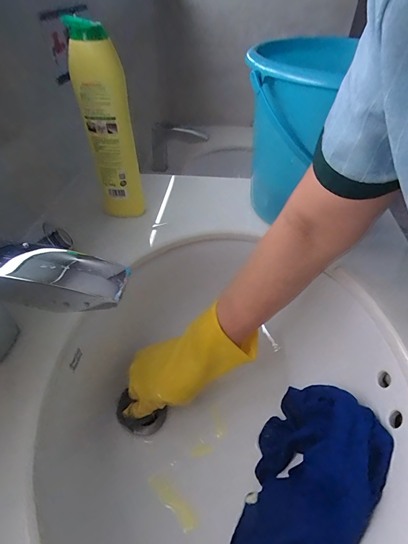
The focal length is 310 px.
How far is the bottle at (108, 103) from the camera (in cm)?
43.3
